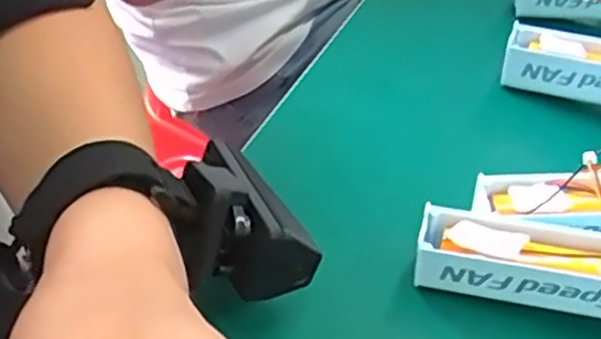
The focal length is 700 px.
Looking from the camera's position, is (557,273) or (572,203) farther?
(572,203)

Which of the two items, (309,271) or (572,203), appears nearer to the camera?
(309,271)

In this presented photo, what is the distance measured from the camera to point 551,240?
28.4 centimetres

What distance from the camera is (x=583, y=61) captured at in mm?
376

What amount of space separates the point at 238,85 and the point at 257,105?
3.1 cm

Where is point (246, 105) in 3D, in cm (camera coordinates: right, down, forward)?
(-5.6, -6.7, 75.2)

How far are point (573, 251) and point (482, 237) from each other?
3.8 centimetres

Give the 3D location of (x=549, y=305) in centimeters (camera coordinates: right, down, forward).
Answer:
(10.5, 5.7, 28.7)

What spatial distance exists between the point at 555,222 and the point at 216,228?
0.141 meters

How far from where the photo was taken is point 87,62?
333mm

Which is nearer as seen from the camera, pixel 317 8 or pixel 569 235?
pixel 569 235

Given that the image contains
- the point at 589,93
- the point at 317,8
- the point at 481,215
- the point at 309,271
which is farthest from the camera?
the point at 317,8

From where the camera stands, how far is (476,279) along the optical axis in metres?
0.286

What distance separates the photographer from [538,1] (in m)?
0.453

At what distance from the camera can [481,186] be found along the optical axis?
317mm

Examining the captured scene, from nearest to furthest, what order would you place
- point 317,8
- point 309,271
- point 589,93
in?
point 309,271 < point 589,93 < point 317,8

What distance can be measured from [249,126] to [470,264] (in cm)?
50.0

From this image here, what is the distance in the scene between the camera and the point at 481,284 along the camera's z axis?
0.287m

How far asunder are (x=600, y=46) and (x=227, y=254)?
0.248 metres

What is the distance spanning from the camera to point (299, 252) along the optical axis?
0.854 ft

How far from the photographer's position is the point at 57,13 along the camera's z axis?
13.66 inches

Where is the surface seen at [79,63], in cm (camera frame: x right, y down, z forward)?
(-9.9, -4.8, 33.0)
